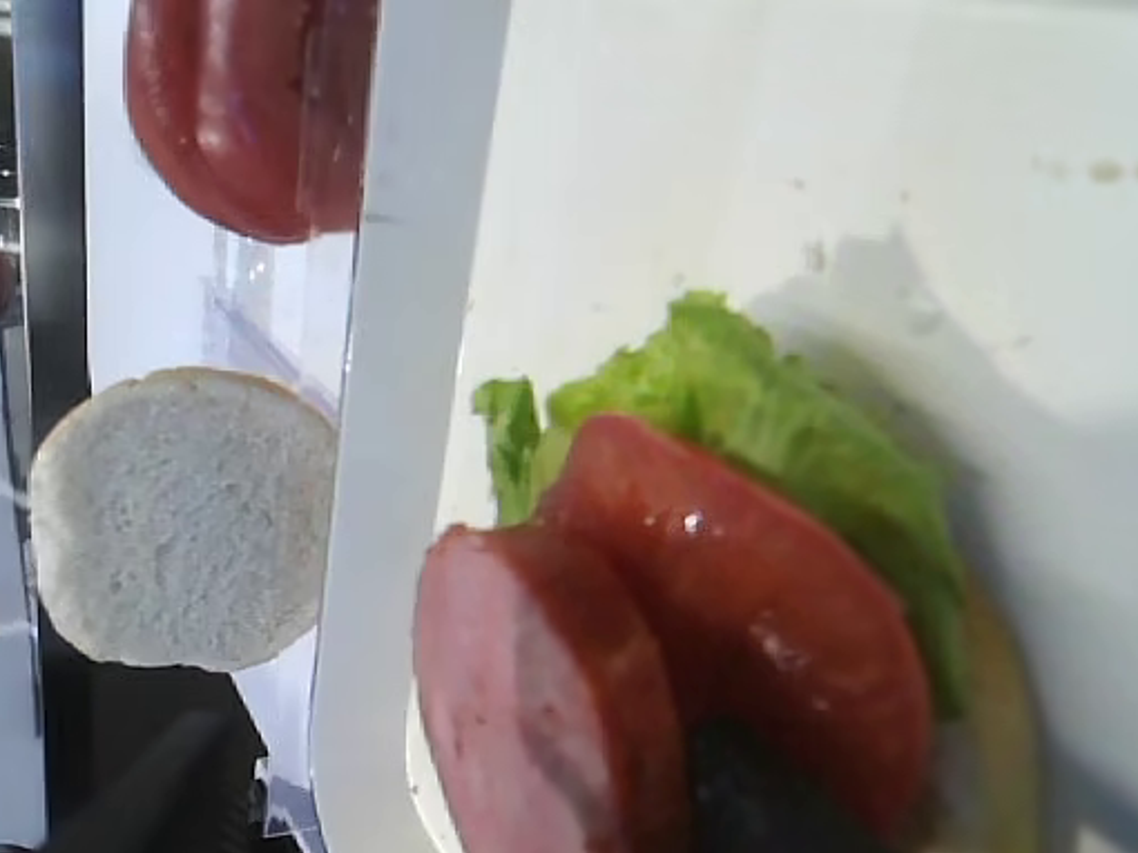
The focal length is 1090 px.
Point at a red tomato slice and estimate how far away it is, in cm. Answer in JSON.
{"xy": [764, 599], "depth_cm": 12.2}
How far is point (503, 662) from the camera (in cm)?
13.0
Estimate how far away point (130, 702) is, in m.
0.800
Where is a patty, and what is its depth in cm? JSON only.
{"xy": [550, 767], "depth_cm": 12.1}
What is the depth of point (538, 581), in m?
0.123
